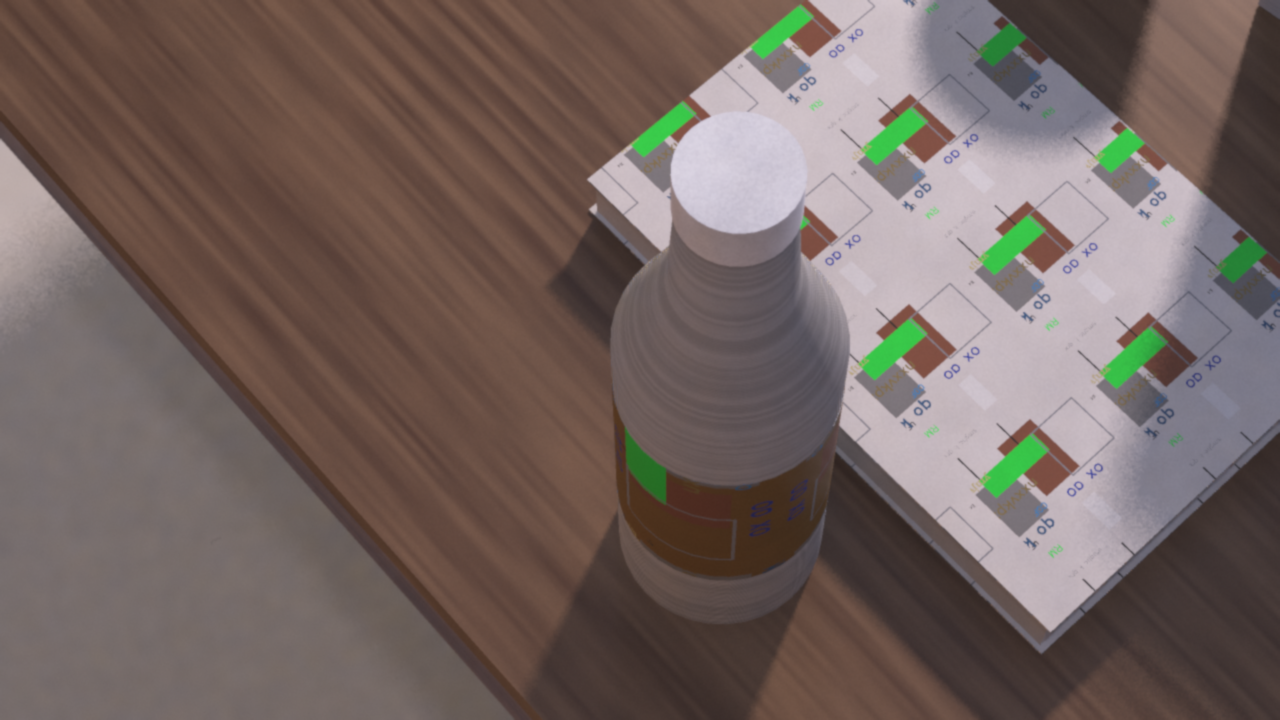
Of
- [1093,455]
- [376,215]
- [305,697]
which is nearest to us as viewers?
[1093,455]

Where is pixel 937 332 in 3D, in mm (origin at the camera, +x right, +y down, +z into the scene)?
(88, -8, 824)

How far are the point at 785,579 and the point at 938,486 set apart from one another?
5.3 centimetres

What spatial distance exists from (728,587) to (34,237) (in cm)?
89.6

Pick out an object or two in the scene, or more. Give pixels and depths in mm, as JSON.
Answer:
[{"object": "bottle", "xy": [728, 383], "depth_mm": 666}]

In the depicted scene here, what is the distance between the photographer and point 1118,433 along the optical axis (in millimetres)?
811

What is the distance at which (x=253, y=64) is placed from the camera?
0.89 metres

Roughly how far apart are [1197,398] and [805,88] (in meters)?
0.15

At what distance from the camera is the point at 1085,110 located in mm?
853

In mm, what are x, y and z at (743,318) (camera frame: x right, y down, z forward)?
(24, -10, 646)

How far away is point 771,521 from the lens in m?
0.74

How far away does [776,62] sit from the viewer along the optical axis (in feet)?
2.82

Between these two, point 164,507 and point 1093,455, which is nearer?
point 1093,455

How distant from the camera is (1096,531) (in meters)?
0.80

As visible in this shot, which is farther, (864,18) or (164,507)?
(164,507)

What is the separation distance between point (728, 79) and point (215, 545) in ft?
2.39

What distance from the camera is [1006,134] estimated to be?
2.787ft

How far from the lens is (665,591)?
799 millimetres
